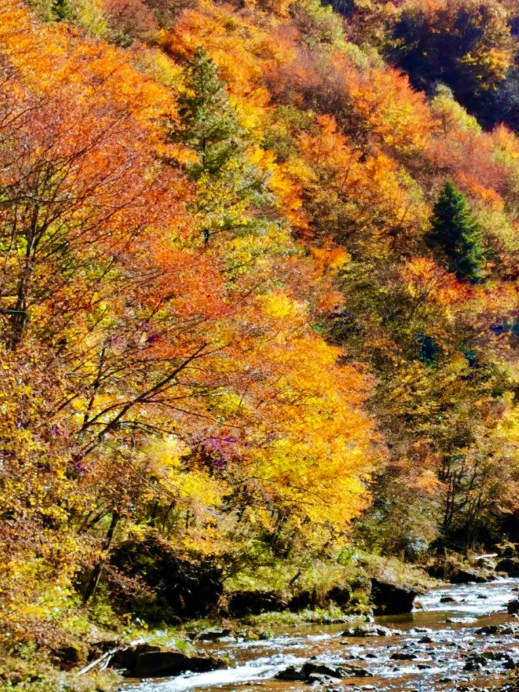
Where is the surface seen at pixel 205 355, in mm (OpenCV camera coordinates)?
(-980, 180, 14070)

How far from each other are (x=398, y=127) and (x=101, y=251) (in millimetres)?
54824

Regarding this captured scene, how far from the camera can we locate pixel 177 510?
1718cm

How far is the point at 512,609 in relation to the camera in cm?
1873

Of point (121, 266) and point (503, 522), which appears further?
point (503, 522)

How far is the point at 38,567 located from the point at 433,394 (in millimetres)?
28666

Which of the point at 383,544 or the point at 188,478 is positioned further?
the point at 383,544

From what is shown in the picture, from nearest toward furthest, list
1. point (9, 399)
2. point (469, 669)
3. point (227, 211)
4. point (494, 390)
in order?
point (9, 399) < point (469, 669) < point (227, 211) < point (494, 390)

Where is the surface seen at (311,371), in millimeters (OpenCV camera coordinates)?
(1463, 730, 21482)

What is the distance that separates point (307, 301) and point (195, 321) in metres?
17.3

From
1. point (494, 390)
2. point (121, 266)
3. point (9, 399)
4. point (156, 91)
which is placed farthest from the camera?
point (494, 390)

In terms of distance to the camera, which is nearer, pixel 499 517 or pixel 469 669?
pixel 469 669

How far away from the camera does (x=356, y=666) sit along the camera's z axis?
43.1 feet

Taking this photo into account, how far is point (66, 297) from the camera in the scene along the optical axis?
13523mm

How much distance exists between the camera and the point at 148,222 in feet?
50.2

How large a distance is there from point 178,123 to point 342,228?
18.8 m

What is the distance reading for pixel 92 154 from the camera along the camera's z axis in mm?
14233

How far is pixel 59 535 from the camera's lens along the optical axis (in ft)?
34.1

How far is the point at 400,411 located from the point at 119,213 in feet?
70.5

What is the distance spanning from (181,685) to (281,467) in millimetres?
8017

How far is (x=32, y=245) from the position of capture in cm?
1317

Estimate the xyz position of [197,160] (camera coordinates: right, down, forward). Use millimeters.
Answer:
(-2264, -6791, 28816)

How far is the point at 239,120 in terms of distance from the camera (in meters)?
44.9
